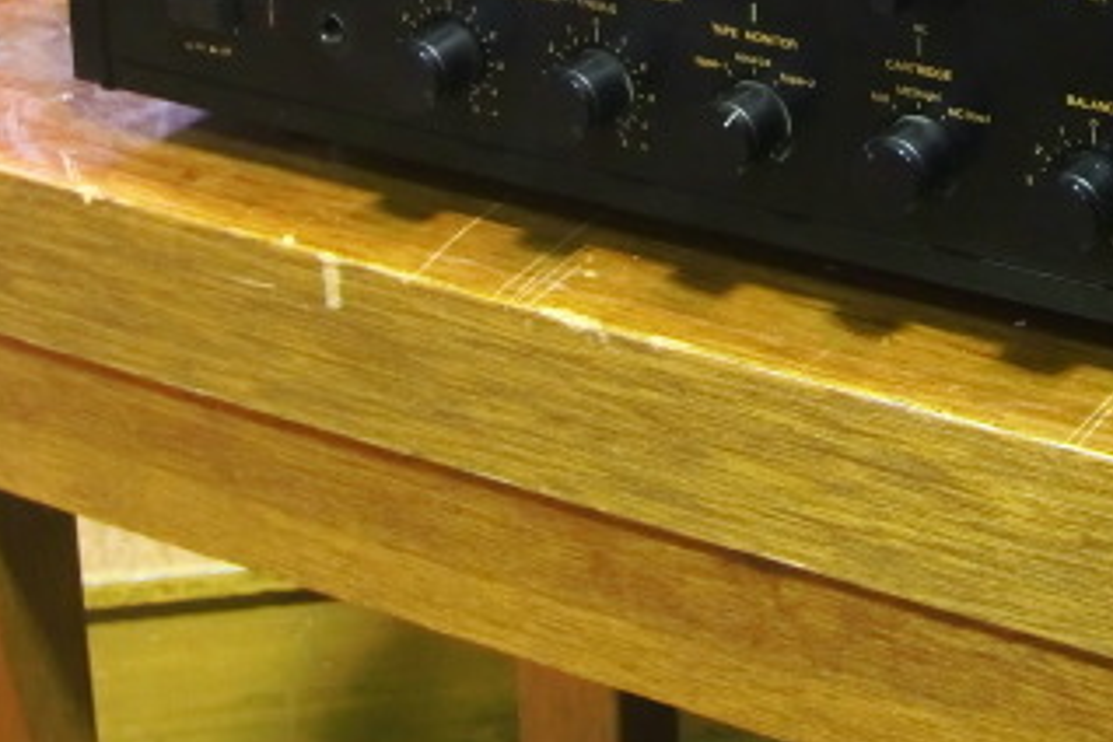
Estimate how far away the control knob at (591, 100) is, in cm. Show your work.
Endpoints: (591, 48), (591, 137)
Physical span ≈ 2.5 cm
Apparent span = 137 − 48 = 89 px
Focal length ≈ 2970 px
Depth = focal length × physical span ÷ apparent span = 2970 × 2.5 ÷ 89 = 83.4 cm
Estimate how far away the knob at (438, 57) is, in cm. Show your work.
Endpoints: (443, 18), (443, 104)
Physical span ≈ 2.5 cm
Apparent span = 104 − 18 = 86 px
Depth = focal length × physical span ÷ apparent span = 2970 × 2.5 ÷ 86 = 86.3 cm
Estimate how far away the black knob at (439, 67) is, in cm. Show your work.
Endpoints: (444, 18), (444, 104)
Physical span ≈ 2.5 cm
Apparent span = 104 − 18 = 86 px
Depth = focal length × physical span ÷ apparent span = 2970 × 2.5 ÷ 86 = 86.3 cm
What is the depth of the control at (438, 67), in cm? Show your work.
Endpoints: (443, 19), (443, 104)
Physical span ≈ 2.5 cm
Apparent span = 104 − 19 = 85 px
Depth = focal length × physical span ÷ apparent span = 2970 × 2.5 ÷ 85 = 87.4 cm
